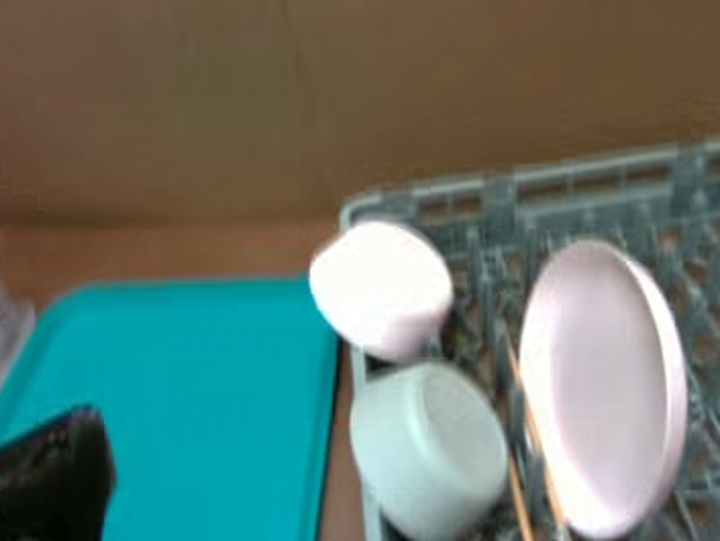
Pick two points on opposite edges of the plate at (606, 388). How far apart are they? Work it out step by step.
Actual size ≈ 18.0 cm
Edges: (577, 239), (633, 530)
Size in pixels = √((633 - 577)² + (530 - 239)²) = 296 px
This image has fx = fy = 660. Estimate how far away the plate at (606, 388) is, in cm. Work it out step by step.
Depth = focal length · actual size / size in pixels = 660 · 18.0 / 296 = 40.1 cm
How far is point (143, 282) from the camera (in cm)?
70.4
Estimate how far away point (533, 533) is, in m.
0.454
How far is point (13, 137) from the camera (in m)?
0.703
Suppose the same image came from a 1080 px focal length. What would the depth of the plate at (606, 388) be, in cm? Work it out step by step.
Depth = focal length · actual size / size in pixels = 1080 · 18.0 / 296 = 65.7 cm
